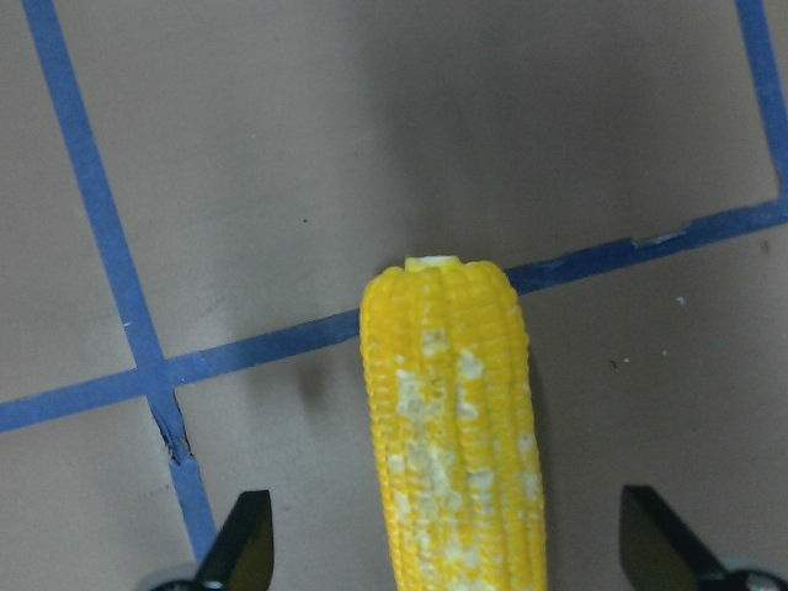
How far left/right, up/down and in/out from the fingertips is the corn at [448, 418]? 0.2 cm to the right, 2.5 cm up and 0.1 cm back, relative to the hand.
